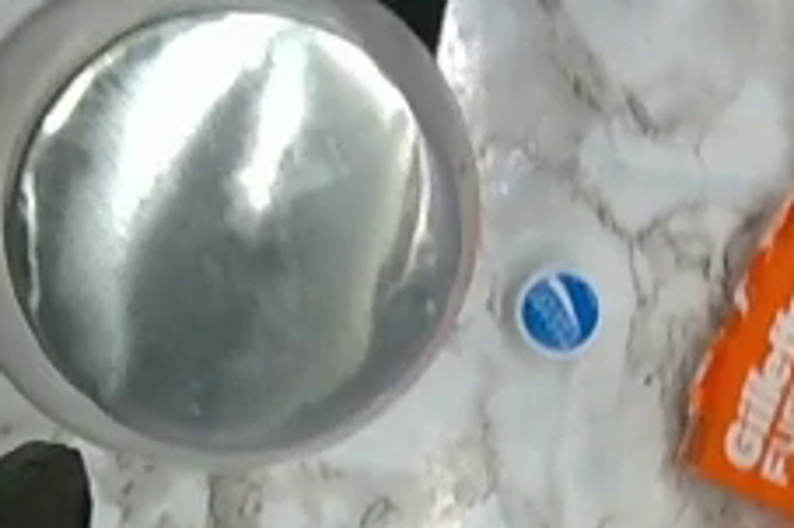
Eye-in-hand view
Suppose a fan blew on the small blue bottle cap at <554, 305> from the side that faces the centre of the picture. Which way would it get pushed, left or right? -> right
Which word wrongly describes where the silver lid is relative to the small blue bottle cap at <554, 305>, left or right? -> right
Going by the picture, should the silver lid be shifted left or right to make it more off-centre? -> left
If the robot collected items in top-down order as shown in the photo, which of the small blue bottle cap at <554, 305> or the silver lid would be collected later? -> the small blue bottle cap
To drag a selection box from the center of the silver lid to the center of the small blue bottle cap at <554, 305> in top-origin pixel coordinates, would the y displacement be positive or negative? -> positive
